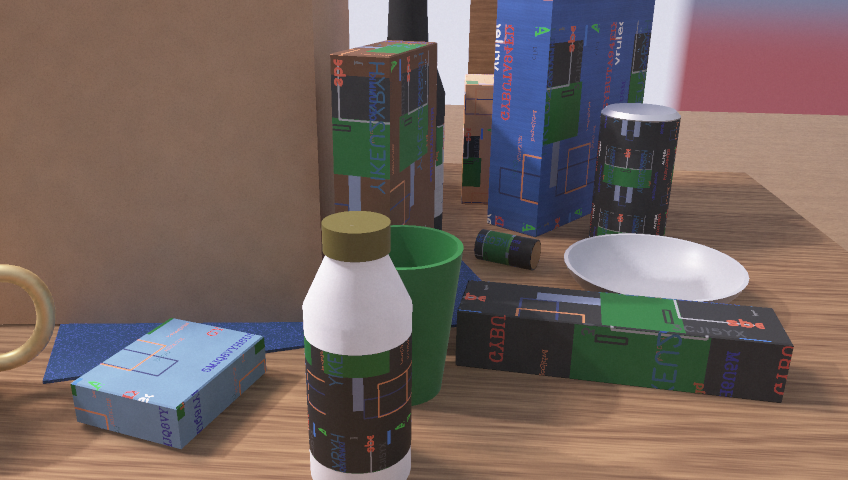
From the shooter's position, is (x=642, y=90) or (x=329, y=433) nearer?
(x=329, y=433)

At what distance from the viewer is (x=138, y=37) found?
16.99 inches

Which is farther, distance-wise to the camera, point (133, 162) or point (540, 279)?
point (540, 279)

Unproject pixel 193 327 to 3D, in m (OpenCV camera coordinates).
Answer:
(-0.139, 0.053, 0.439)

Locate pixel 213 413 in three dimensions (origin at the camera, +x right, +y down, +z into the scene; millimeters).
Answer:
(-113, 93, 391)

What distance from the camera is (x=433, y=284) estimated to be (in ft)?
1.246

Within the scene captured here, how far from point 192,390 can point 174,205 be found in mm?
144

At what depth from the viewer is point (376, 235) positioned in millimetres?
306

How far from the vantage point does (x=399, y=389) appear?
32.8cm

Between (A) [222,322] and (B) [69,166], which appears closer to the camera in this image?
(B) [69,166]

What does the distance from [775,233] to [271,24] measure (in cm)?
51.4

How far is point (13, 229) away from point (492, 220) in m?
0.405

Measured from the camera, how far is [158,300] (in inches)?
19.36

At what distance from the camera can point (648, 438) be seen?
38.6 centimetres

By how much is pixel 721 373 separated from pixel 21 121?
44.6cm

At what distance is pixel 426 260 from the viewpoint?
17.03 inches

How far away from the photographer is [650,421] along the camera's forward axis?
1.315 ft
